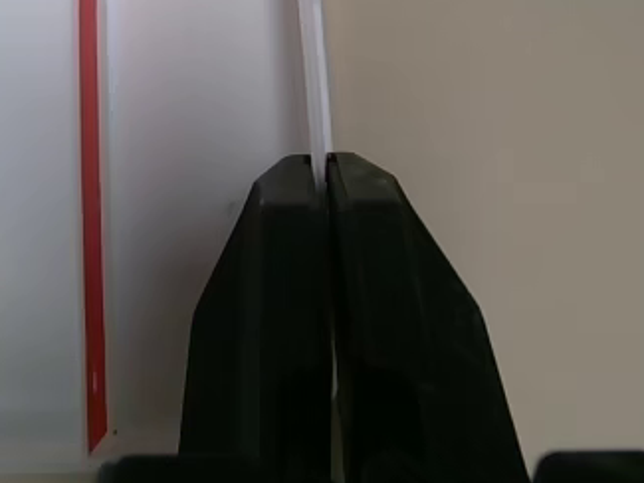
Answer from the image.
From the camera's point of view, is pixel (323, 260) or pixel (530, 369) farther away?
pixel (530, 369)
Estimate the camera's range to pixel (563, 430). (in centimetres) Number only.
12.6
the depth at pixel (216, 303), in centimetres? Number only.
8.6
